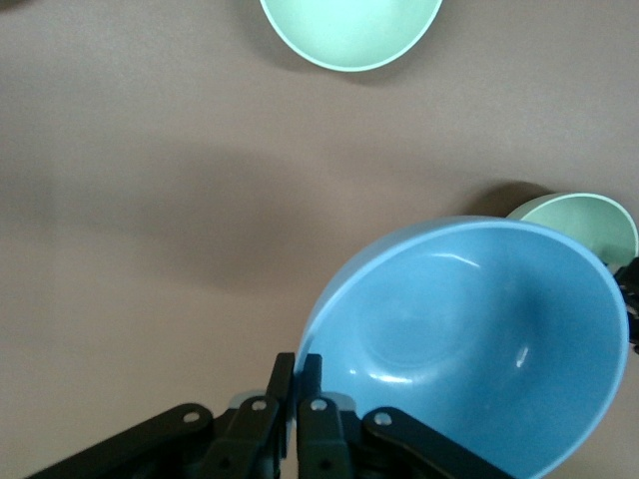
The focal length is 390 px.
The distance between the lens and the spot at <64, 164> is 349 mm.
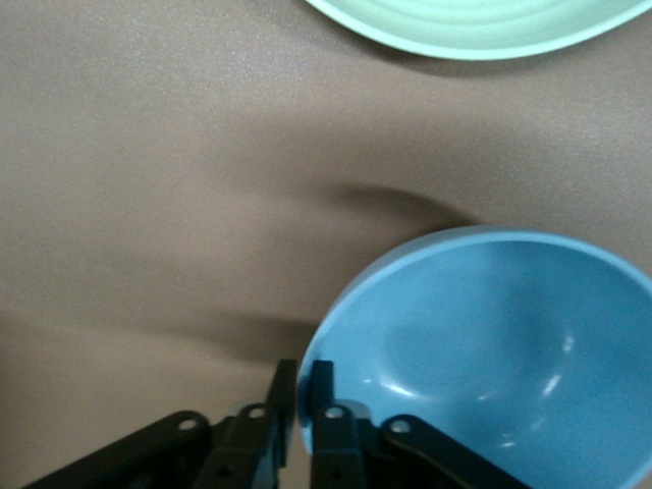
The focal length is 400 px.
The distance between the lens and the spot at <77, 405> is 212 mm.
